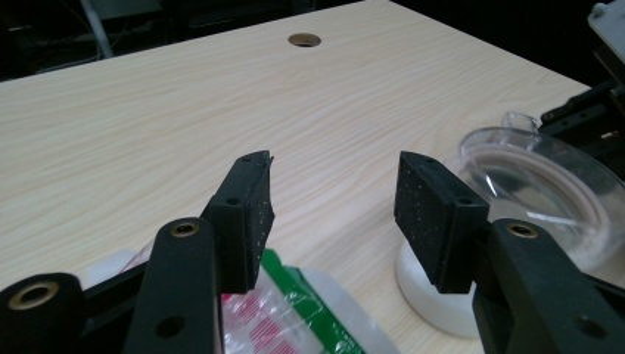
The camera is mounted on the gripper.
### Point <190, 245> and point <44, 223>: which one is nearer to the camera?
point <190, 245>

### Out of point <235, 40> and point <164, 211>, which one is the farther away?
point <235, 40>

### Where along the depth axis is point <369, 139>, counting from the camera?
~0.326 meters

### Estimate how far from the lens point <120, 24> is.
~1.642 meters

